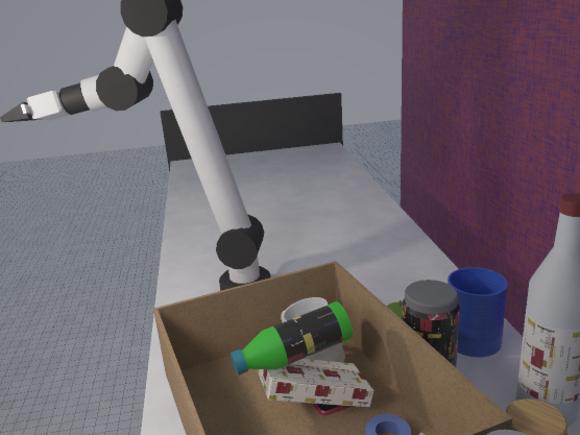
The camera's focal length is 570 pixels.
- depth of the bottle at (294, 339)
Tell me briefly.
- 72.3 cm, roughly.
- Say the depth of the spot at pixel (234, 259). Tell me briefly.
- 102.0 cm.
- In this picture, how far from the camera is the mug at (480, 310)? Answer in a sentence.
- The camera is 83.3 cm from the mug at (480, 310).
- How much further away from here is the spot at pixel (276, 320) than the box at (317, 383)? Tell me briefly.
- Close to 18.8 cm.
